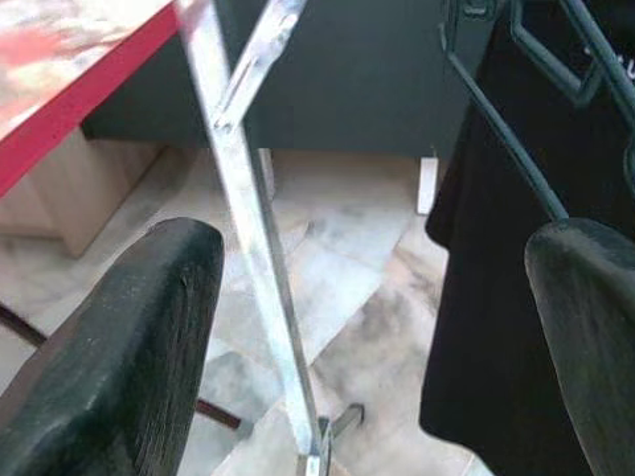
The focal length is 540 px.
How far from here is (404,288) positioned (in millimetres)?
1150

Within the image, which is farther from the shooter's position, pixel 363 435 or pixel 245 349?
pixel 245 349

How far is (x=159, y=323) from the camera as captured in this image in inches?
2.70

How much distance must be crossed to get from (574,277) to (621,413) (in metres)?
0.021

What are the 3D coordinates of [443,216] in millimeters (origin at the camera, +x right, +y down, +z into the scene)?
(136, -23, 575)

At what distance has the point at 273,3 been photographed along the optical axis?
25.6 cm

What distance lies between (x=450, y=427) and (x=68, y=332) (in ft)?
2.192

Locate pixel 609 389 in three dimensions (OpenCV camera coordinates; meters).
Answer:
(0.040, 0.021, 0.073)

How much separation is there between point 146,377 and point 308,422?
518 millimetres

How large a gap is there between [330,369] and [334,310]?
14.3cm

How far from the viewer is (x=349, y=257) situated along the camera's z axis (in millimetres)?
1230

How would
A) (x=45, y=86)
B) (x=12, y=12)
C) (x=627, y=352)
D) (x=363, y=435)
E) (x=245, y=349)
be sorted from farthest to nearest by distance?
(x=245, y=349) > (x=363, y=435) > (x=12, y=12) > (x=45, y=86) > (x=627, y=352)

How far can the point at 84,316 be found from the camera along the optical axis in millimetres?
67

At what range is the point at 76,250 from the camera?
1.307 meters

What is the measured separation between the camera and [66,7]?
360 millimetres

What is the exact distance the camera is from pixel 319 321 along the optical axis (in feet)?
3.619

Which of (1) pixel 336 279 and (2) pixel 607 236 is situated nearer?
(2) pixel 607 236

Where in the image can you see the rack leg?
(245, 226)
